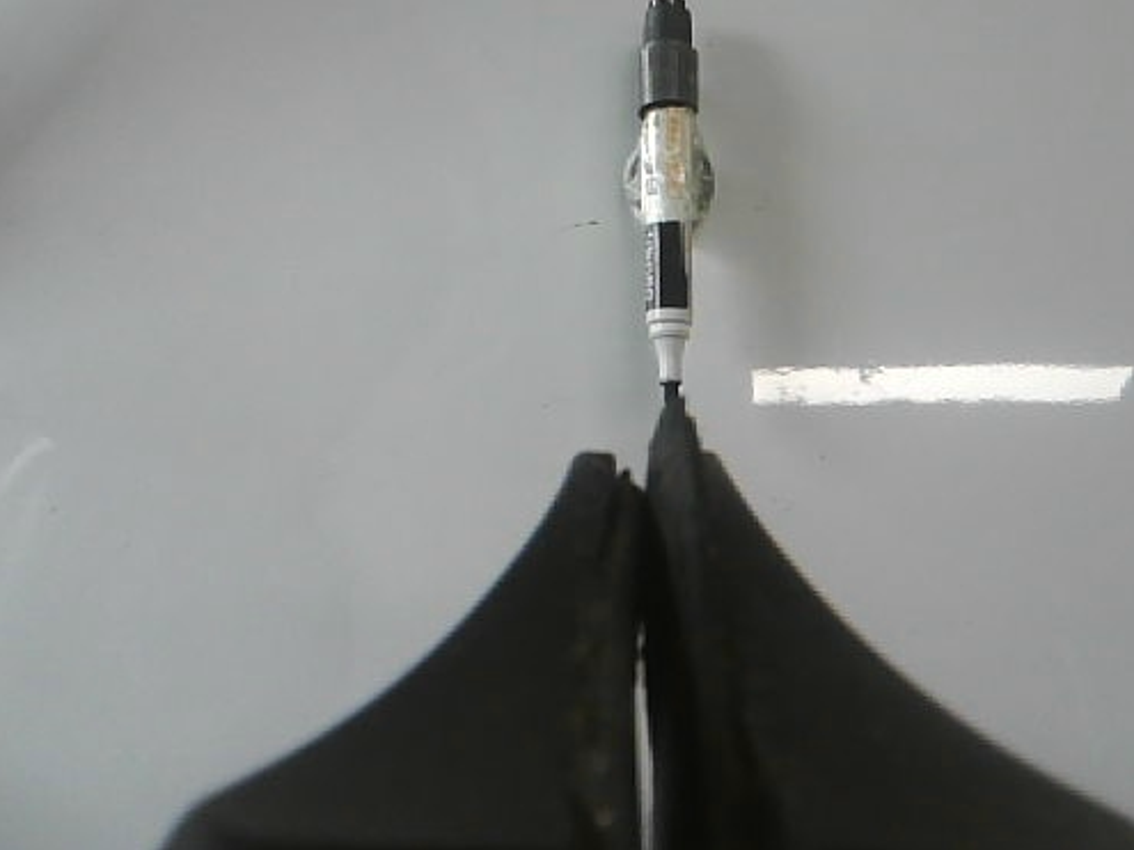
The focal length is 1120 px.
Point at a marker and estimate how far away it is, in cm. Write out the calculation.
Position in the image: (676, 184)
Edges: (653, 0), (687, 337)
Size in pixels = √((687 - 653)² + (337 - 0)²) = 339 px
Actual size ≈ 10.7 cm
Depth = focal length × actual size / size in pixels = 1120 × 10.7 / 339 = 35.4 cm
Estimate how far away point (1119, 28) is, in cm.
38.9
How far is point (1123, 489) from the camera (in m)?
0.361
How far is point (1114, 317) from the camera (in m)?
0.371
